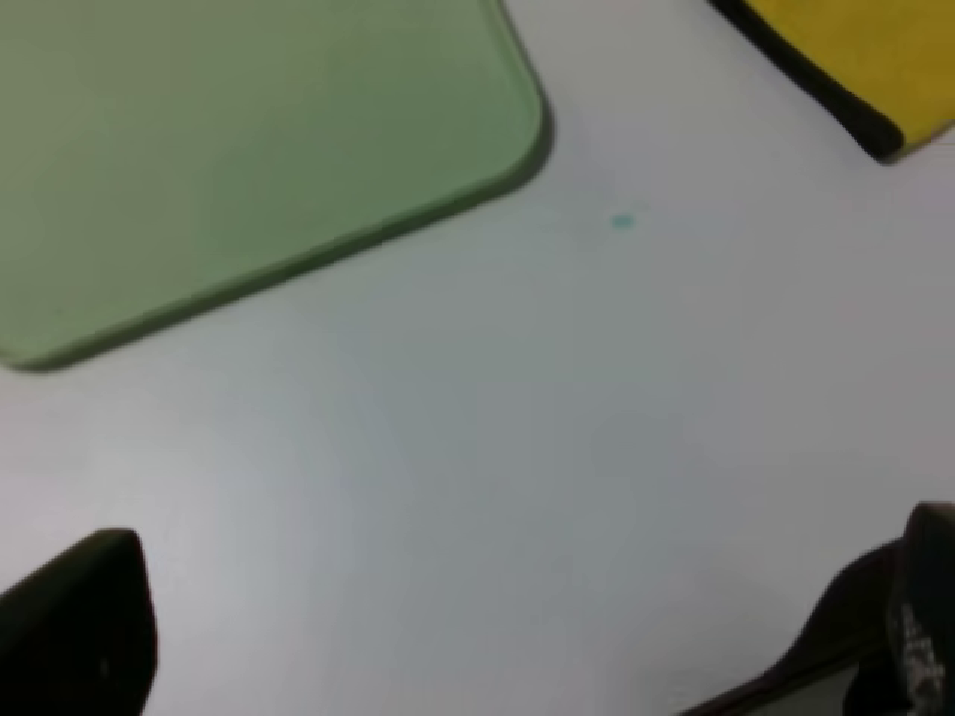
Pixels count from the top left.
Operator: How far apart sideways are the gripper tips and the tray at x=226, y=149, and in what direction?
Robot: Left by 11.4 centimeters.
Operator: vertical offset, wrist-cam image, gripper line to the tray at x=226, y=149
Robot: Up by 0.7 centimeters.
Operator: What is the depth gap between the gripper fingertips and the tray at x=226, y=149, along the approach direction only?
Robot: 29.8 centimeters.
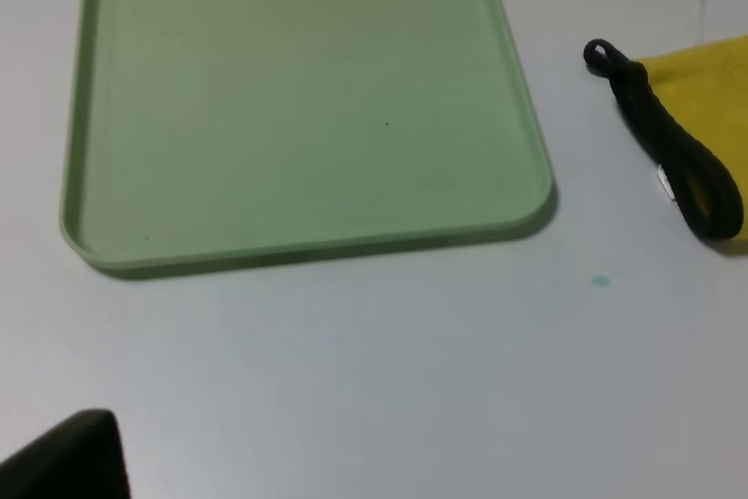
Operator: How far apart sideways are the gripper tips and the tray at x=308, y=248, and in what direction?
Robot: Left by 6.0 centimeters.
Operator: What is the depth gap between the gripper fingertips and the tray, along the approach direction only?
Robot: 28.3 centimeters.
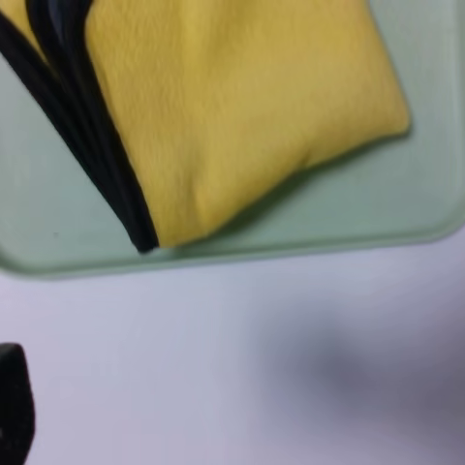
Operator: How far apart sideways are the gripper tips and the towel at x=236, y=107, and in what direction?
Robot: Left by 0.9 centimeters.
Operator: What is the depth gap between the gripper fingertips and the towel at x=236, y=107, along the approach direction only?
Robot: 16.7 centimeters.
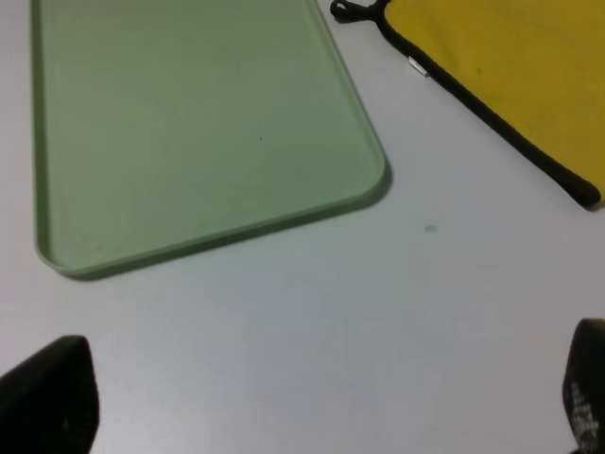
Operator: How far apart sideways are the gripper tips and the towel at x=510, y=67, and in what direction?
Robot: Right by 17.0 centimeters.
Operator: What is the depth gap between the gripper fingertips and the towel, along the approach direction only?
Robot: 39.7 centimeters.
